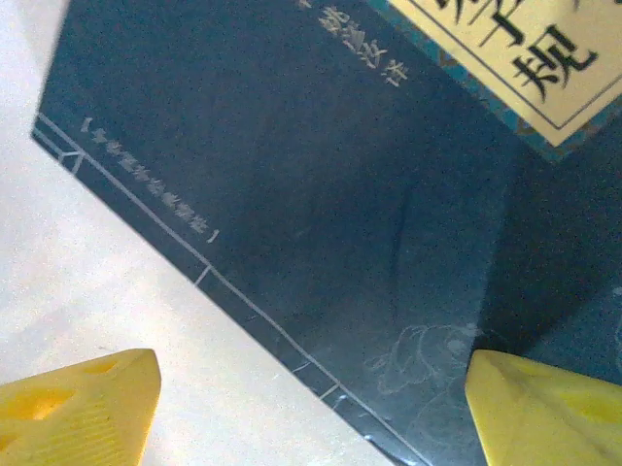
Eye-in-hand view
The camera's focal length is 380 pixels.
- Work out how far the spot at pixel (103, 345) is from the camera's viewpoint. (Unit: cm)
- It's about 14.8 cm away.
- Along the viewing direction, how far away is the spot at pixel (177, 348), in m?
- 0.137 m.
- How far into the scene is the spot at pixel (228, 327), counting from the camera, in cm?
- Around 12.6 cm.
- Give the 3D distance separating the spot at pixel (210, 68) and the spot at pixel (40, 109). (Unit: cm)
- Close to 6.0 cm.
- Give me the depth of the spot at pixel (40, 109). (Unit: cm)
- Roughly 11.2 cm from the viewpoint.
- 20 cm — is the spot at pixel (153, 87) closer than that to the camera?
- Yes
